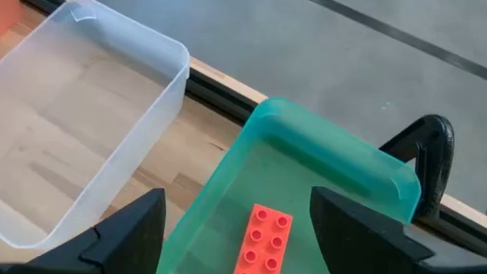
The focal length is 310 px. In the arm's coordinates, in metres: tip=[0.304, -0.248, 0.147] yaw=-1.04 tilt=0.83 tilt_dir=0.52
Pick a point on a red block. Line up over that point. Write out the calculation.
Red block: at (261, 250)
Where the gripper would land: (222, 256)
Error right in the picture ≈ 0.029 m
Error up in the picture ≈ 0.002 m
Picture right, in the arm's axes = (cos(yaw), sin(yaw)) = (cos(-1.04), sin(-1.04)) = (0.506, -0.862)
Picture up, in the arm's axes = (-sin(yaw), cos(yaw)) = (0.862, 0.506)
Move = error right * picture right + error up * picture up = 0.029 * (0.506, -0.862) + 0.002 * (0.862, 0.506) = (0.016, -0.024) m
Target = tip + move = (0.304, -0.248) + (0.016, -0.024) = (0.320, -0.272) m
Length of the move = sqrt(0.016^2 + (-0.024)^2) = 0.029 m
Already lined up (within 0.02 m)? 0.029 >= 0.02, so no
